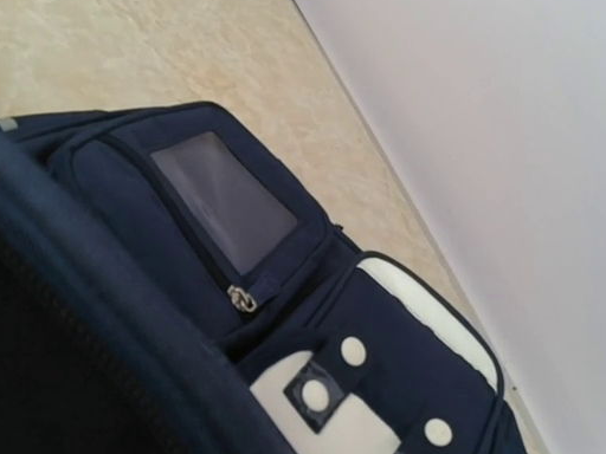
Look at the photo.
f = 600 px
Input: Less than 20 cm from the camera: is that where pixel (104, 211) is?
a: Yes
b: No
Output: b
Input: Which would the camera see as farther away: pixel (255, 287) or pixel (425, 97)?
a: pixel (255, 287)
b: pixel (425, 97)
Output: b
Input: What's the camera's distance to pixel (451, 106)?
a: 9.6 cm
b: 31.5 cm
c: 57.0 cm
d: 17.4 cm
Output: c
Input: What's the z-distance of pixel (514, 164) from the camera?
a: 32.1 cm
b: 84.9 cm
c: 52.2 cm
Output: c
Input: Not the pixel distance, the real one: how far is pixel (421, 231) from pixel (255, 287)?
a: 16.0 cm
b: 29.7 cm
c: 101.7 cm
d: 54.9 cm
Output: b
